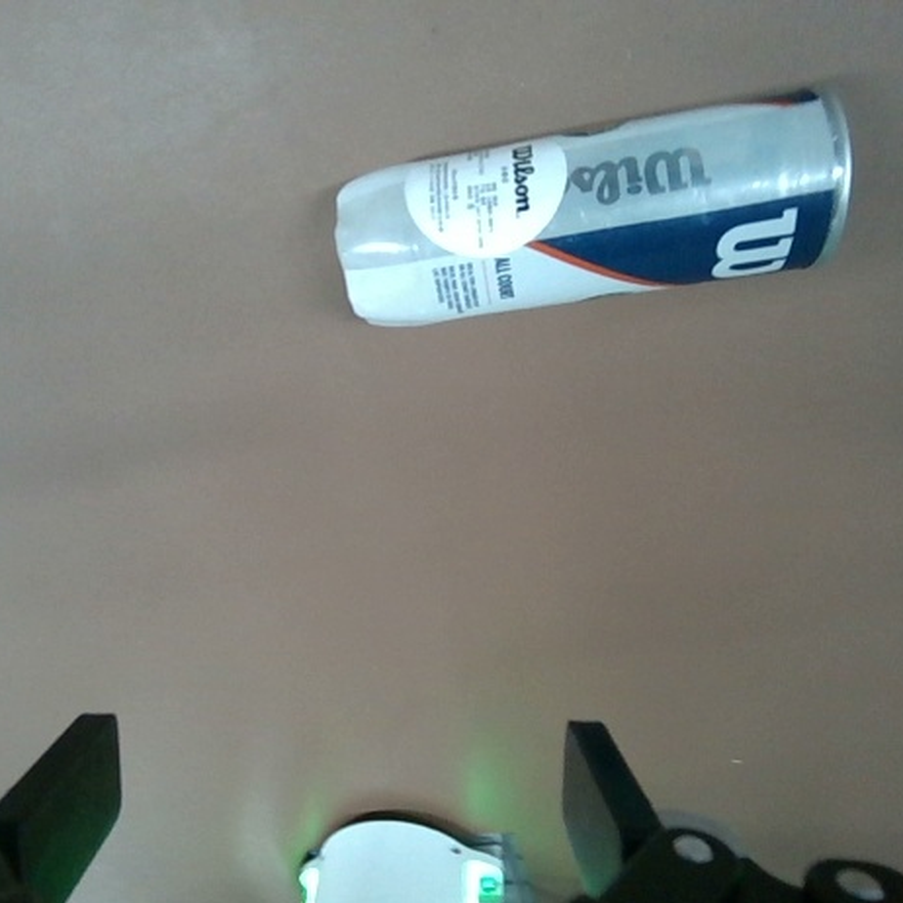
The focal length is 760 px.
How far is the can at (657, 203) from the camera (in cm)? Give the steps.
Physical size ≈ 20.9 cm
Edge pixels: (341, 258), (851, 170)
Apparent size = √((851 − 341)² + (258 − 170)²) = 518 px
Depth = focal length × physical size / apparent size = 760 × 20.9 / 518 = 30.7 cm
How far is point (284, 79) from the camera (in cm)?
36.7
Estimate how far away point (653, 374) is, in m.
0.422
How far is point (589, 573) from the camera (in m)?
0.499
